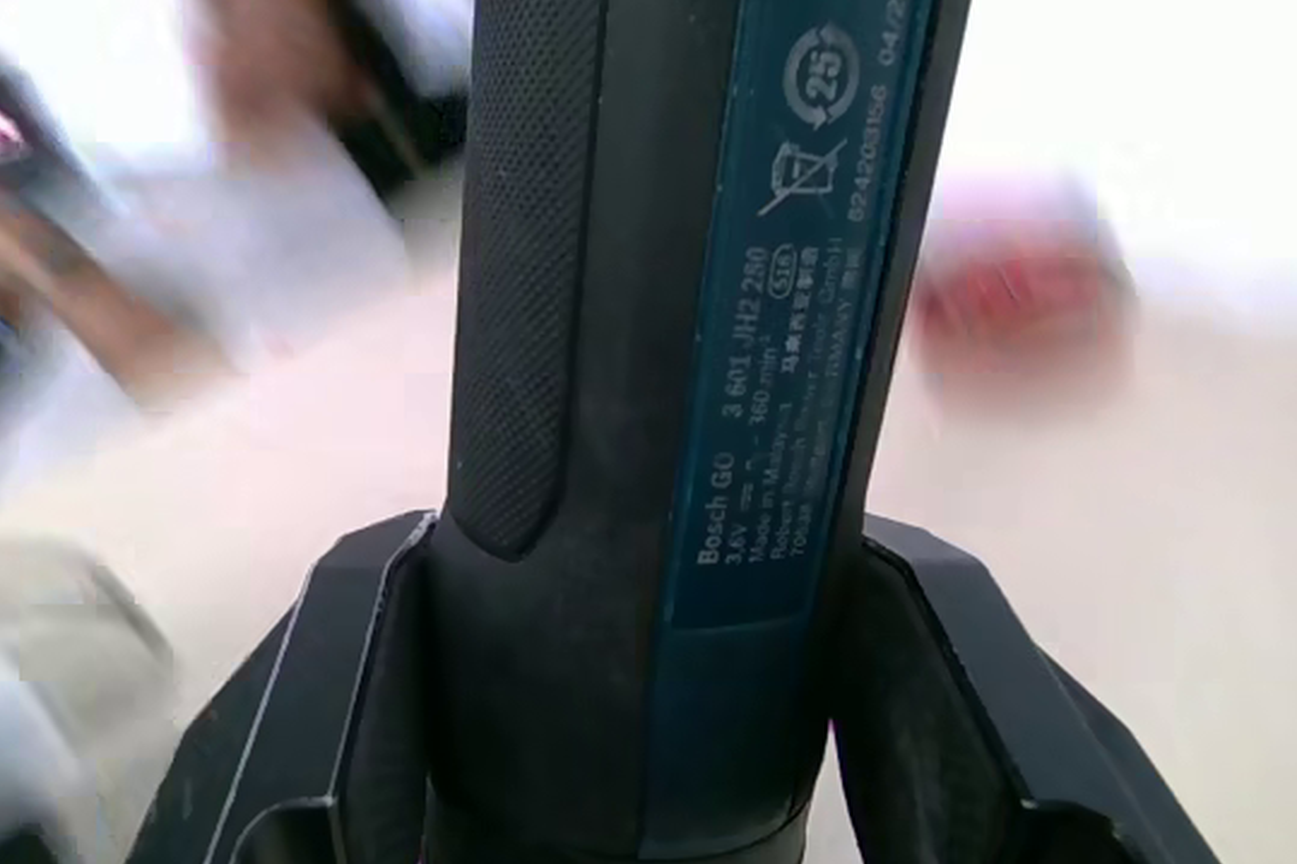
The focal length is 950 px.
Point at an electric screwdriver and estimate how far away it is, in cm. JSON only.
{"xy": [699, 116], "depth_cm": 5.8}
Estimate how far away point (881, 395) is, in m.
0.069
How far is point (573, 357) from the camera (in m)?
0.064
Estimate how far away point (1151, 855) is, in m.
0.057
